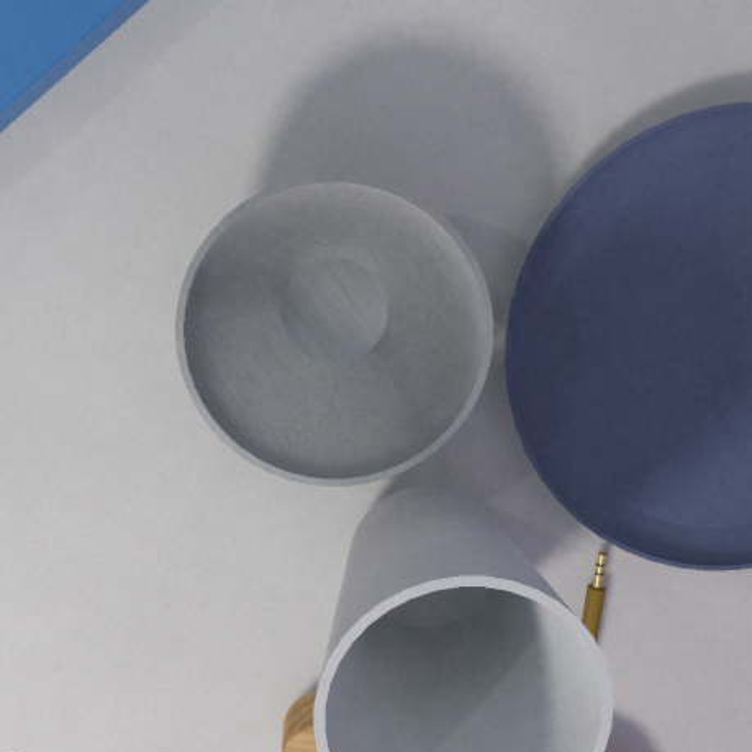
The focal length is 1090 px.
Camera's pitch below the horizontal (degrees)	77
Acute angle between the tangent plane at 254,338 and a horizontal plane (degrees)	48
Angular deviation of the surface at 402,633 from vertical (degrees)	7
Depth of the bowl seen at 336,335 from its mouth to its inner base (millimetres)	45
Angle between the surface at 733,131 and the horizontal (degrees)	24
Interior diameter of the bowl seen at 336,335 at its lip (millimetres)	92
